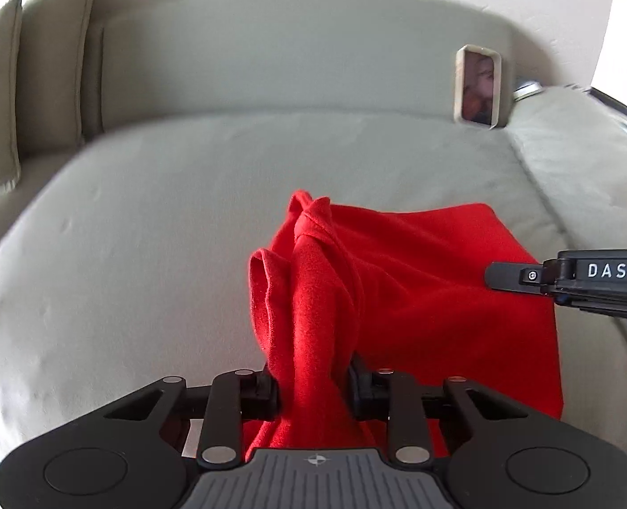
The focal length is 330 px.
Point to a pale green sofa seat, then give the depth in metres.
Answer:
[158, 215], 0.343 metres

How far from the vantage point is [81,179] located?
423 mm

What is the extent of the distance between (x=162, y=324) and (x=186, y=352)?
36 millimetres

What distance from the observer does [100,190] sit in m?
0.394

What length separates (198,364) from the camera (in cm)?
21.6

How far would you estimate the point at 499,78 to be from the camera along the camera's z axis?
51.5cm

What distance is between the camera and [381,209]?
1.146ft

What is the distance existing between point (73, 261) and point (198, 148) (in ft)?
0.815

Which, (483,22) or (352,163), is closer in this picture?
(352,163)

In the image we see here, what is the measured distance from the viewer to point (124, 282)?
10.65 inches

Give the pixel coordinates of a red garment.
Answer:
(403,286)

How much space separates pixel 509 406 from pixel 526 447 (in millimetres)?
20

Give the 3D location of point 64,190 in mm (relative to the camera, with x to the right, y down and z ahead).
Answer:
(-394, -110, 405)

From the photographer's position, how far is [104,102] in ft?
1.989

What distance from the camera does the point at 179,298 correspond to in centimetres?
25.9

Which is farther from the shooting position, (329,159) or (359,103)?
(359,103)

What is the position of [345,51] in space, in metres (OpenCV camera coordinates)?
(0.061, -0.395, 0.551)

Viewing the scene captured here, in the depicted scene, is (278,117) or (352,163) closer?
(352,163)
